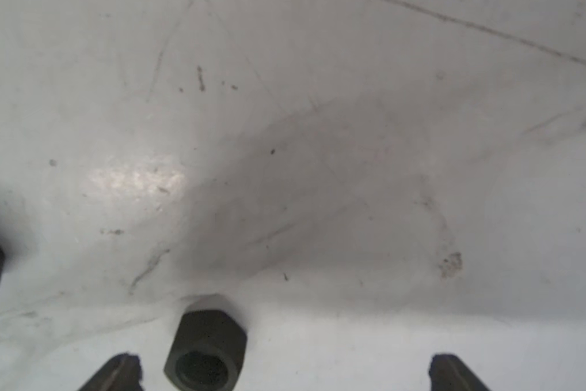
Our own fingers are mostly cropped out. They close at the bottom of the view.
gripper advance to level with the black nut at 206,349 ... 0.01 m
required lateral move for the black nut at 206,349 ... Left
